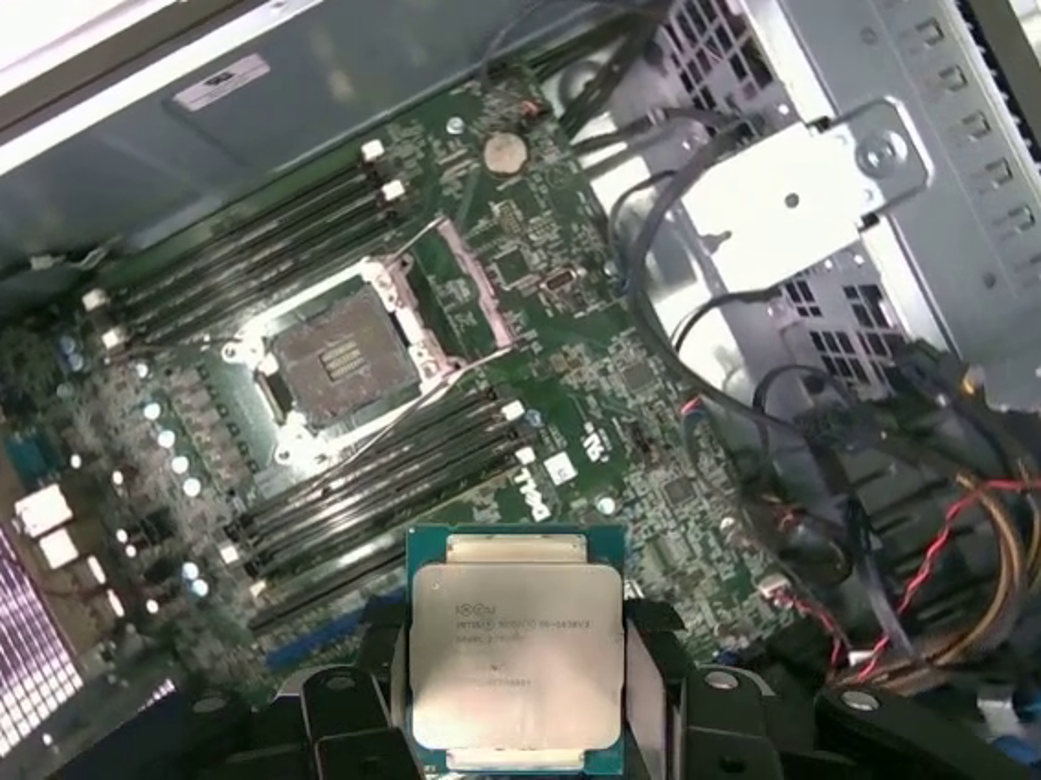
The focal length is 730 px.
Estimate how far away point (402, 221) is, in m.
0.345
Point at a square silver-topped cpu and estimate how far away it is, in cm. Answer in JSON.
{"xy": [518, 650], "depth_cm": 14.2}
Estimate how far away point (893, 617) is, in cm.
25.6
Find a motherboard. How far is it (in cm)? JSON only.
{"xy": [391, 344], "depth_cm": 34.7}
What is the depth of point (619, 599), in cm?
14.3
